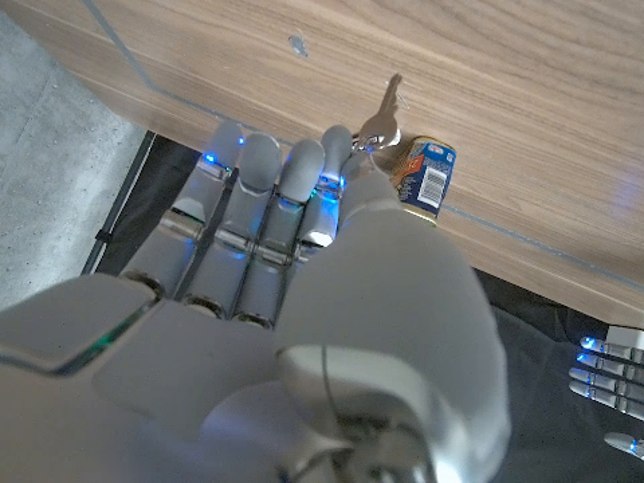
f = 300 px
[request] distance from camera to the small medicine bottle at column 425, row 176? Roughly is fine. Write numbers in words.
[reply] Three hundred thirty millimetres
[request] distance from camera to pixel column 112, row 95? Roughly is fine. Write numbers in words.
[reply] Five hundred ninety-seven millimetres
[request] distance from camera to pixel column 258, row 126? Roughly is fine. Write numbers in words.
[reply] Four hundred seventy-three millimetres
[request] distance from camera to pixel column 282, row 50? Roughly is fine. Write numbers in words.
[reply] Two hundred ninety-six millimetres
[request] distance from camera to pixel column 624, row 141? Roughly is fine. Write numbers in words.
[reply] Two hundred fifty-two millimetres
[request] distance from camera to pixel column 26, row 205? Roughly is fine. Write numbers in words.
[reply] Five hundred sixty-eight millimetres
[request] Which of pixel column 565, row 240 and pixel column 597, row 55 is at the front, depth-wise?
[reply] Pixel column 597, row 55
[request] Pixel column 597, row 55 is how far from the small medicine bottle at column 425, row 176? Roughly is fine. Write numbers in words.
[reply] One hundred fifty millimetres
